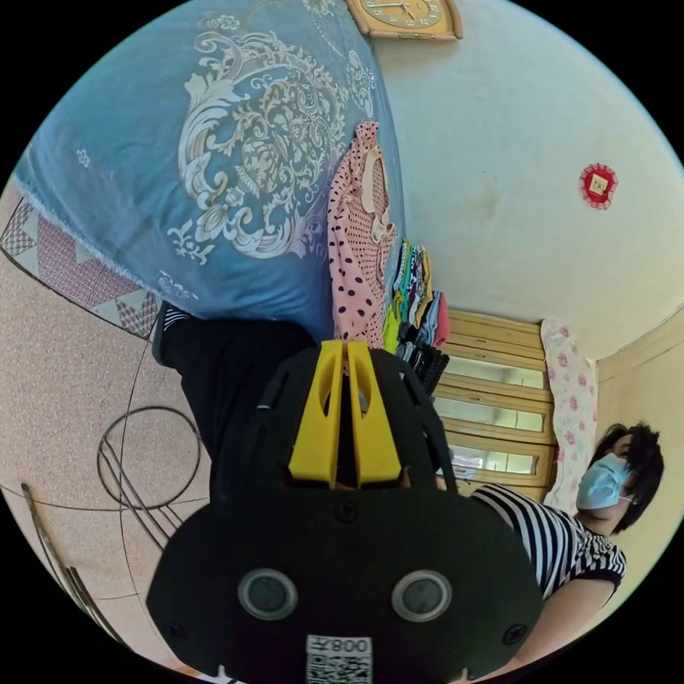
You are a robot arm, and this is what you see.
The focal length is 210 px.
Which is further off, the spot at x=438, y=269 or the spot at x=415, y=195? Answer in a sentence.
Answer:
The spot at x=438, y=269 is further.
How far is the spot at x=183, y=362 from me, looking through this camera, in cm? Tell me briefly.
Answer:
Close to 35.4 centimetres.
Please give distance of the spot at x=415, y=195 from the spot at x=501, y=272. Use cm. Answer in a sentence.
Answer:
It's about 82.6 centimetres.
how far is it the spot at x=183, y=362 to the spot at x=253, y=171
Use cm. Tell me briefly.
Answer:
36.0 centimetres or so.
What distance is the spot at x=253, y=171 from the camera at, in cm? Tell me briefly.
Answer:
Somewhere near 16.9 centimetres.
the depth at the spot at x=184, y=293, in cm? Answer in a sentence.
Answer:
The spot at x=184, y=293 sits about 26.1 centimetres away.
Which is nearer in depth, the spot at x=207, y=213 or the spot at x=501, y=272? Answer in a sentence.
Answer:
It's the spot at x=207, y=213.
